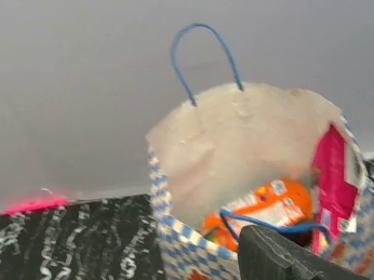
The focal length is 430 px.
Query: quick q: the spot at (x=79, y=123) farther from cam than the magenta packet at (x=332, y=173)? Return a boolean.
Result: true
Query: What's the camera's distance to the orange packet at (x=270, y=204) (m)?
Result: 0.587 meters from the camera.
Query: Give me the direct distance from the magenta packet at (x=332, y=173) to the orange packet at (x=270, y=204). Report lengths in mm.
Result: Just about 119 millimeters.
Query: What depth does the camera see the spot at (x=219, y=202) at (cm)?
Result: About 66.6 centimeters.
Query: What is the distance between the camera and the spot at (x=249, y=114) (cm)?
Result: Roughly 61.8 centimeters.
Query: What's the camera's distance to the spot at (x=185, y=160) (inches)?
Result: Approximately 24.2 inches.
